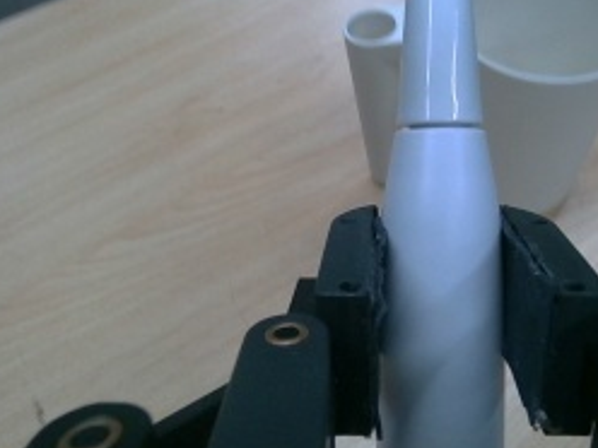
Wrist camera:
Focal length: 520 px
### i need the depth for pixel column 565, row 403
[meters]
0.072m

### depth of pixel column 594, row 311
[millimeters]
68mm

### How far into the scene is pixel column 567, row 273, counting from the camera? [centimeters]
7.3cm

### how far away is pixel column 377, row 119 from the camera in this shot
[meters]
0.233m

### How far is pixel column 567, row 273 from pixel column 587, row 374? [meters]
0.015m

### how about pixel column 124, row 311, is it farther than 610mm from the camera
Nope

